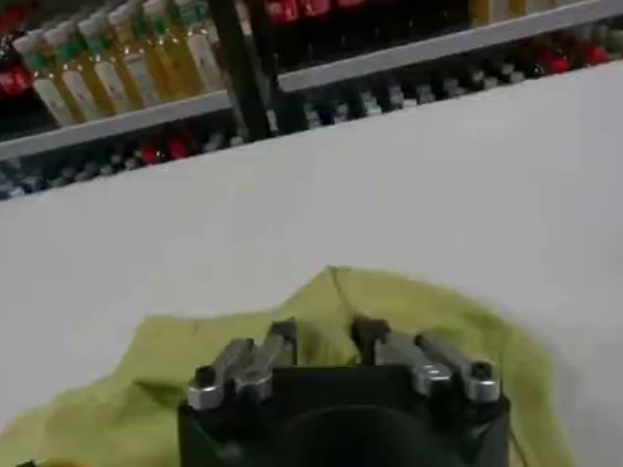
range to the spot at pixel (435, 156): 0.37 meters
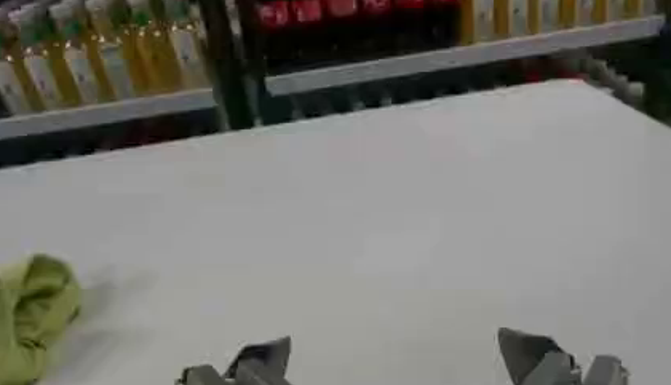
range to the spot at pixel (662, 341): 0.27 meters
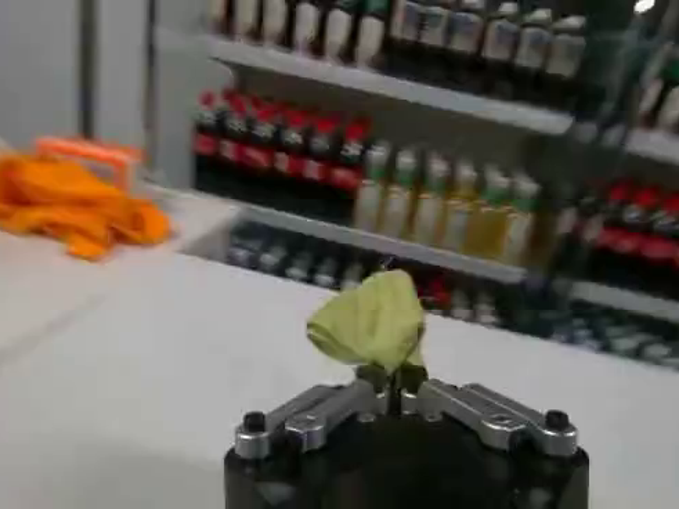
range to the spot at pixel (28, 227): 0.61 meters
